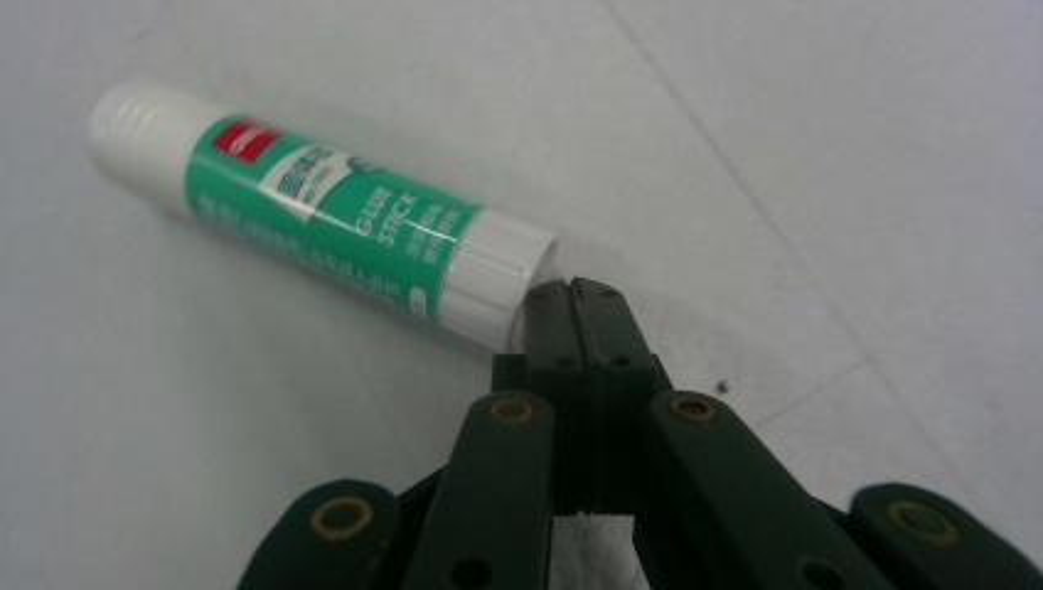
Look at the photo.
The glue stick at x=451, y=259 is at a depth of 10.2 cm.
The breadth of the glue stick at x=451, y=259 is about 2.4 cm.
